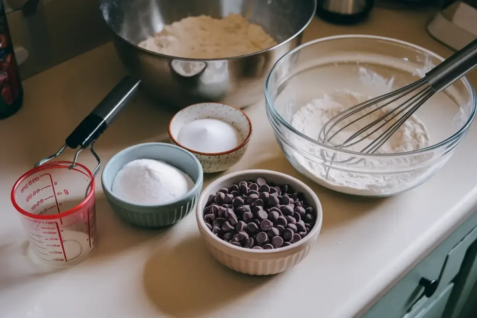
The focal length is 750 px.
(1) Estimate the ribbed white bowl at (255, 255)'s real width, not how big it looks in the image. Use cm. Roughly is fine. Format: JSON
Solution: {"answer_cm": 12}
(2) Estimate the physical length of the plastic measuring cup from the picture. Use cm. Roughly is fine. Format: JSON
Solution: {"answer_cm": 11}
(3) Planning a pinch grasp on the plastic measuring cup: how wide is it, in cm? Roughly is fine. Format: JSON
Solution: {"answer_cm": 7}
